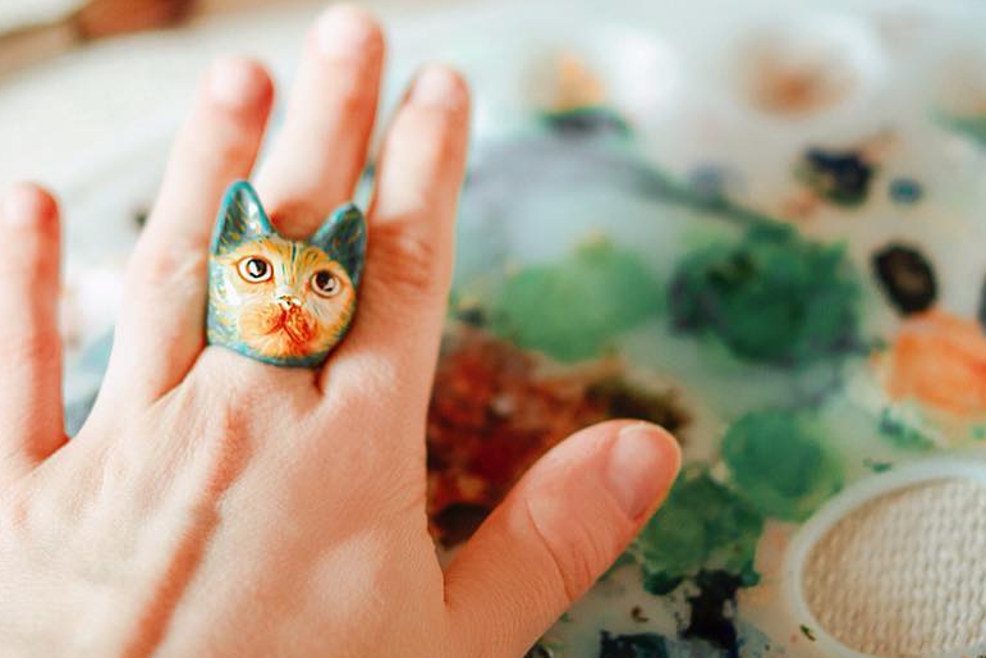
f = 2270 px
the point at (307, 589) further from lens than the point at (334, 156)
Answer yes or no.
no
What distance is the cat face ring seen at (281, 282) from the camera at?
15.5 in
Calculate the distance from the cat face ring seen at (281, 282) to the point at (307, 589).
2.2 in
